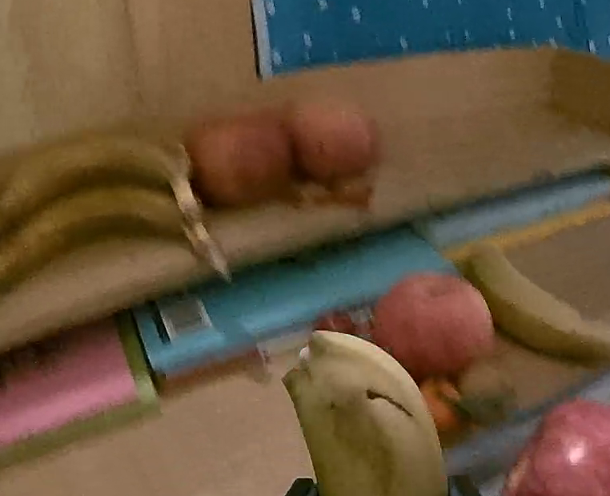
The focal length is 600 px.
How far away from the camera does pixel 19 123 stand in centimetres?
38.5

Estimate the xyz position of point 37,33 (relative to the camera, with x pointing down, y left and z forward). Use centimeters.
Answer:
(-15.2, 18.5, 36.5)

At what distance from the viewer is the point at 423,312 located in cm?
31.0

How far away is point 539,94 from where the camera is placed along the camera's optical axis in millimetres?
540

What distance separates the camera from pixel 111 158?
1.194ft

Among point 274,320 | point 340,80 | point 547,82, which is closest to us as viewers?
point 274,320

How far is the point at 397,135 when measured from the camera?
0.481 m

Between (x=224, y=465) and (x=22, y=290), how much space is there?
0.537ft

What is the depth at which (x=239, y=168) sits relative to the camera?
1.229 feet

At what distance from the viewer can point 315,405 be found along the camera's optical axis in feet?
0.429

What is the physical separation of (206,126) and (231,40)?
0.263ft

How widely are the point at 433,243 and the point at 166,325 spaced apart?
200 millimetres

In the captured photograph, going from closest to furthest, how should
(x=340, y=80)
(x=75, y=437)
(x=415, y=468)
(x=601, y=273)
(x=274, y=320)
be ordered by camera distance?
(x=415, y=468) < (x=75, y=437) < (x=274, y=320) < (x=601, y=273) < (x=340, y=80)

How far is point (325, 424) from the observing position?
129 mm

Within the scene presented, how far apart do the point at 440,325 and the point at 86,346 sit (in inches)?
8.64

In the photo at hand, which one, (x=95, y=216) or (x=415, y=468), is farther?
(x=95, y=216)

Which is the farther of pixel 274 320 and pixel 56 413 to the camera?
pixel 274 320

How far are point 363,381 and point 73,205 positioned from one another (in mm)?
289

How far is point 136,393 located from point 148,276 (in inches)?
2.62

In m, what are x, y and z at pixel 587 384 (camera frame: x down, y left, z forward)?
(0.071, -0.152, 0.293)

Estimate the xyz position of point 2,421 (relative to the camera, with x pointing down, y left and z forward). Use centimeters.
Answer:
(9.3, 18.1, 30.9)

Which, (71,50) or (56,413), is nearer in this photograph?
(56,413)

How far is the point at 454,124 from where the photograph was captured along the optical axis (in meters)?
0.501
